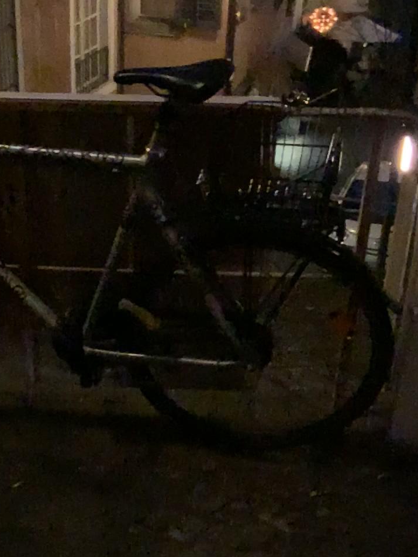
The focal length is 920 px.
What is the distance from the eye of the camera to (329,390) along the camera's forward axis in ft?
8.93

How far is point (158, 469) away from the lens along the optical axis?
246 centimetres

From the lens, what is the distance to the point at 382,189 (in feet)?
12.2

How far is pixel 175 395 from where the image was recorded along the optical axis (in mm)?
2813

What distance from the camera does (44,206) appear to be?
2.50 metres

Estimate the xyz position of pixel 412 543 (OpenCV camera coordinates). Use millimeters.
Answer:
(491, 641, 2234)

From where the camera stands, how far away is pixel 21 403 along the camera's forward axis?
2721 millimetres

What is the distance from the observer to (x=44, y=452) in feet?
8.23

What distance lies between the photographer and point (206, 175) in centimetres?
220

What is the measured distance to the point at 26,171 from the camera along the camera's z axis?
2.45 metres
